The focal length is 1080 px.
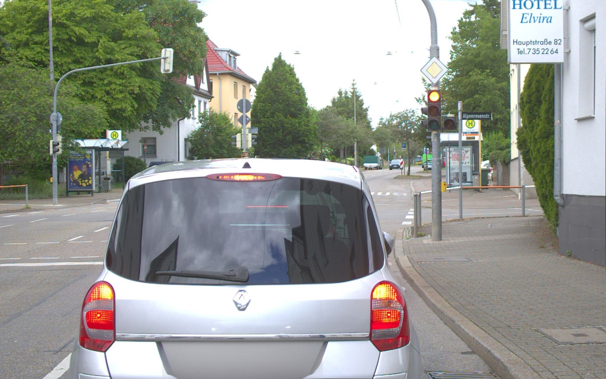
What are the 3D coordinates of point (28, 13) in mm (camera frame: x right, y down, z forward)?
(-16344, -10263, 64911)

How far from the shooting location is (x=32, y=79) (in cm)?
5252

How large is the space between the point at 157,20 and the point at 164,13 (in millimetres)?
657

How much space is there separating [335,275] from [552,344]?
451 cm

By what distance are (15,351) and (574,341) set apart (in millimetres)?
4638

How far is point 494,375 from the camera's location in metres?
8.13

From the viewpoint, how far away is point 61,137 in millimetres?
48491

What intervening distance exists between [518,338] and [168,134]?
70924 millimetres

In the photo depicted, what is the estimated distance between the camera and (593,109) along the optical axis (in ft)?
51.2

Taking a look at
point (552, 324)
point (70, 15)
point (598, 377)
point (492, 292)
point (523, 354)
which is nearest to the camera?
point (598, 377)

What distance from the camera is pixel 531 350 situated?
8576 mm

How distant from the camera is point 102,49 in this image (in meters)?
63.7

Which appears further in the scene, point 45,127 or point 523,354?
point 45,127

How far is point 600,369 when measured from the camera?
7.75 metres

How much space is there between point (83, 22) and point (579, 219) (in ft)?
166

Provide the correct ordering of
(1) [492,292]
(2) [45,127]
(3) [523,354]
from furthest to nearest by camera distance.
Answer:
(2) [45,127] > (1) [492,292] > (3) [523,354]

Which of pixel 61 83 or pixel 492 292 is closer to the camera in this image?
pixel 492 292

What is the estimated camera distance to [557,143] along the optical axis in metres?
16.9

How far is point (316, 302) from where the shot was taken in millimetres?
4740

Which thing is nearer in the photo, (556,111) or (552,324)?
(552,324)

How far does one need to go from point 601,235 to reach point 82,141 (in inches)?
1519

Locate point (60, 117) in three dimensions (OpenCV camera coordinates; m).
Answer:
(-11.24, -3.17, 50.60)

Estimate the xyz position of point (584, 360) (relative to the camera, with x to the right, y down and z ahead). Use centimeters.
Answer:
(212, 130, 809)
